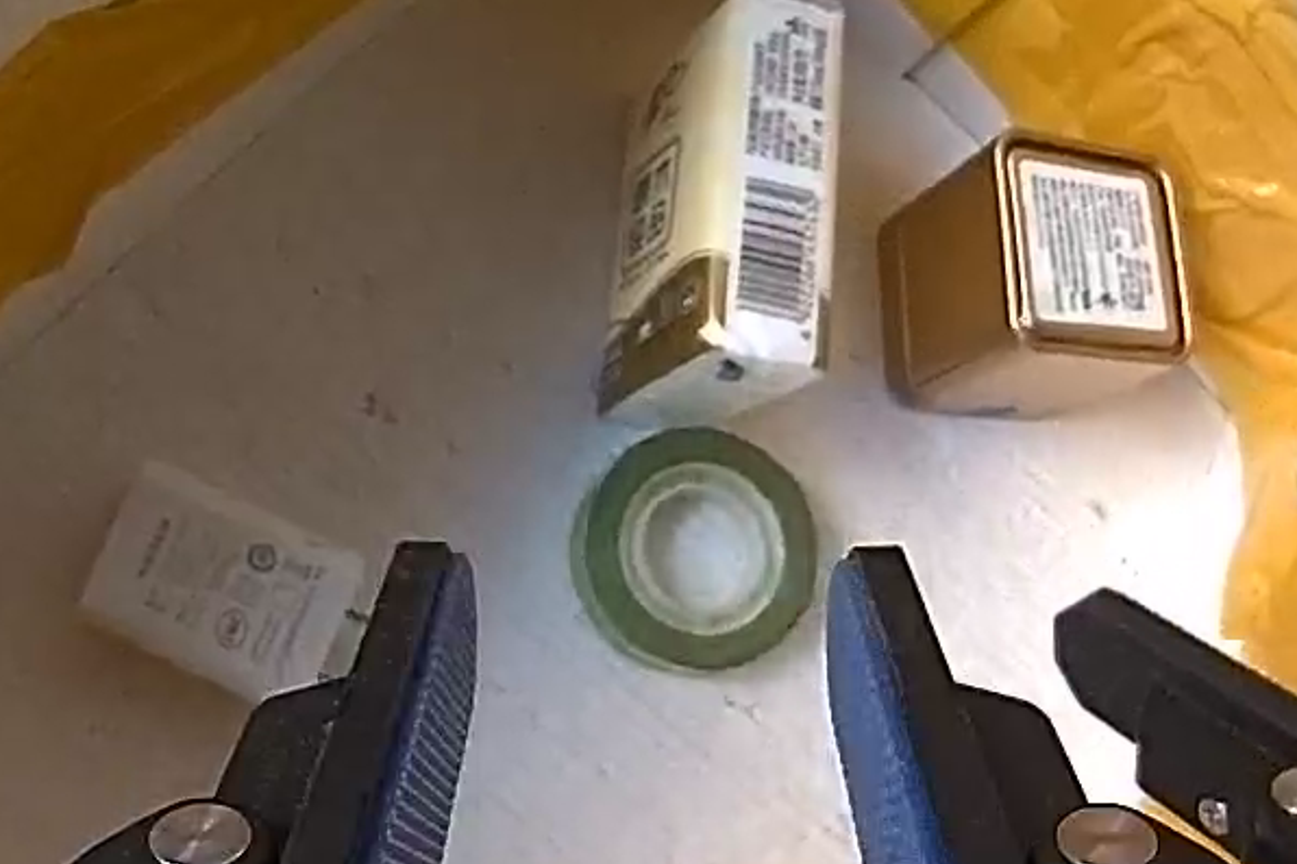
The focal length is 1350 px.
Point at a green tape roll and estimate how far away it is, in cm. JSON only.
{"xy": [693, 542], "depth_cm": 25.7}
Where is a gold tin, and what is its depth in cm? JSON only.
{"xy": [1041, 277], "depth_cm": 25.3}
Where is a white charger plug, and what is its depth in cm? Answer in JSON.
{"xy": [218, 597], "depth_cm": 20.8}
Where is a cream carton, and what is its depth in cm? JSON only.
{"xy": [736, 201], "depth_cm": 23.1}
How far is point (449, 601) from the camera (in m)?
0.112
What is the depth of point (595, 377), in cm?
26.7
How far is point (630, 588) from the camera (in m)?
0.248
